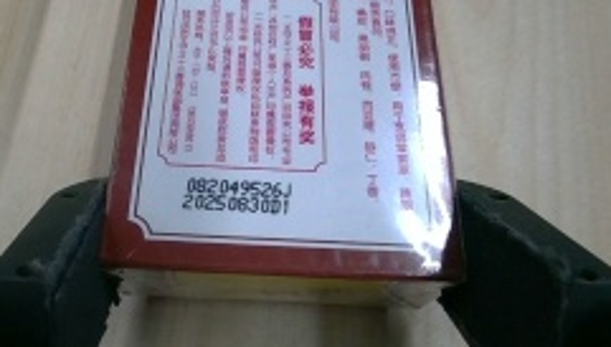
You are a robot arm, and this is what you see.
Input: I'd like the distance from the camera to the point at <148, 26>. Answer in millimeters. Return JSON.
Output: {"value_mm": 90}
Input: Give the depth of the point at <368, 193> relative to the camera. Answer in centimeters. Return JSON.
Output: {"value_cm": 8.4}
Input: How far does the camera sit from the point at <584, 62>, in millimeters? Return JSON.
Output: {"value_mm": 150}
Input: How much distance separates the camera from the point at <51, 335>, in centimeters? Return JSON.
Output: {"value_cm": 6.3}
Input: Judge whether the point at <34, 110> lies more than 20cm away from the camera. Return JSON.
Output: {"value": false}
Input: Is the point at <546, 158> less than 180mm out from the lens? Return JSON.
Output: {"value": true}
